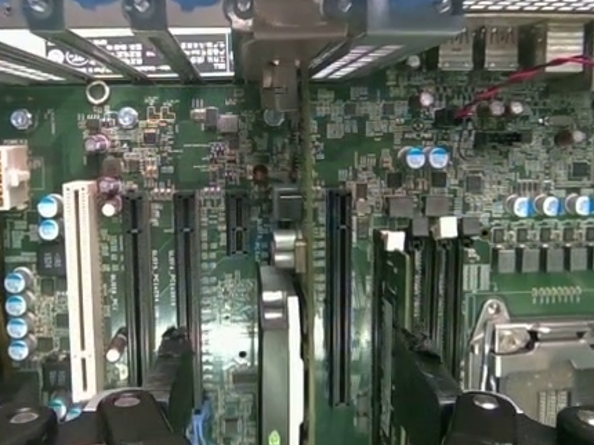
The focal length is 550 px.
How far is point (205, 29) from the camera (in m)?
0.117
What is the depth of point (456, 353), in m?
0.228
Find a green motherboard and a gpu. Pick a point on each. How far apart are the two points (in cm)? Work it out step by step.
Green motherboard: at (546, 159), depth: about 22.7 cm
Gpu: at (281, 395), depth: about 15.2 cm
Gap in the image plane: about 13.2 cm
Depth gap = 22.7 - 15.2 = 7.5 cm
Distance = sqrt(gap in the image plane^2 + depth gap^2) = sqrt(13.2^2 + 7.5^2) = 15.2 cm
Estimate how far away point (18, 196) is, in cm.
20.6
